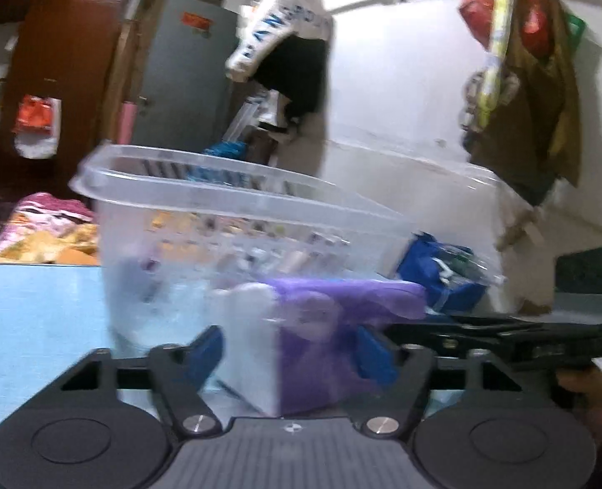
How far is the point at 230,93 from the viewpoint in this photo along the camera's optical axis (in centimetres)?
250.5

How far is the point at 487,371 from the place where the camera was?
82 mm

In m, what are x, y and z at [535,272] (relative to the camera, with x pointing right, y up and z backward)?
(0.604, -0.060, -0.626)

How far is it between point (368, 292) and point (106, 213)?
16.1 cm

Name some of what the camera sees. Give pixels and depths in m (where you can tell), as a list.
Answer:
- grey door (190, 65): 2.185 m
- light blue table (27, 319): 0.173 m
- blue bag (439, 273): 0.735 m
- clear plastic basket (223, 224)

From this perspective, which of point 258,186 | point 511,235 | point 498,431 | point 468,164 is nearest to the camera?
point 498,431

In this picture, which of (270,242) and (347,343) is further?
(270,242)

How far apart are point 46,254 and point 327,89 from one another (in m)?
1.31

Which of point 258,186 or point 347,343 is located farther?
point 258,186

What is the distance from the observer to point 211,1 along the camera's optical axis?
2.10m

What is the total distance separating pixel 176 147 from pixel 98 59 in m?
1.06

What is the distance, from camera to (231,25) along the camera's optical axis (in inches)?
86.50

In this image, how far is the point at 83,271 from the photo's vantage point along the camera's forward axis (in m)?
0.27

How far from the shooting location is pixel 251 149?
178.2 cm

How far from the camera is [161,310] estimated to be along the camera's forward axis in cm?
19.8

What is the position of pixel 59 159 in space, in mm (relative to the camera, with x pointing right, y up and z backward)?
(-1710, 639, -1659)

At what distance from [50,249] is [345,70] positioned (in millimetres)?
1328

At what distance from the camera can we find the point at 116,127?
208.0cm
